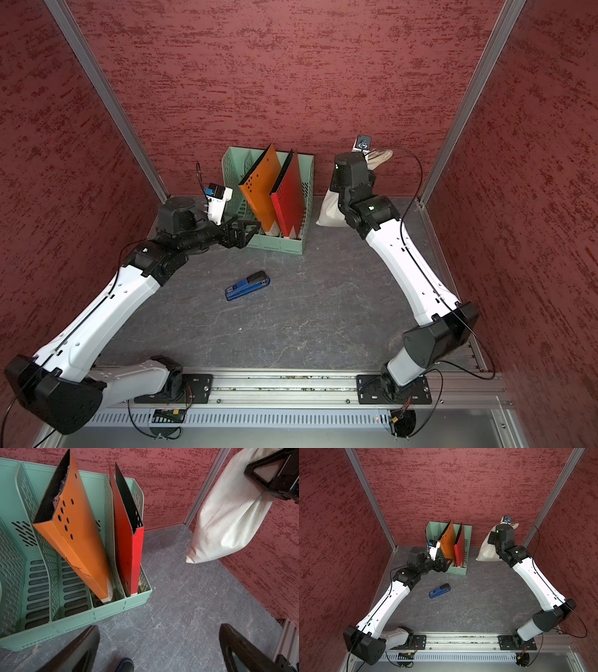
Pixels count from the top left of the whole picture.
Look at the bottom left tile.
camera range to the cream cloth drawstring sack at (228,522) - 0.236m
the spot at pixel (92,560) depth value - 0.261m
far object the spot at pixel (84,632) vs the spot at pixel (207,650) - the spot at pixel (207,650)
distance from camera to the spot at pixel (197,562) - 0.285m
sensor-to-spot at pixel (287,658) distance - 0.443m
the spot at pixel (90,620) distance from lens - 0.357m
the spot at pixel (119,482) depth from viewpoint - 0.271m
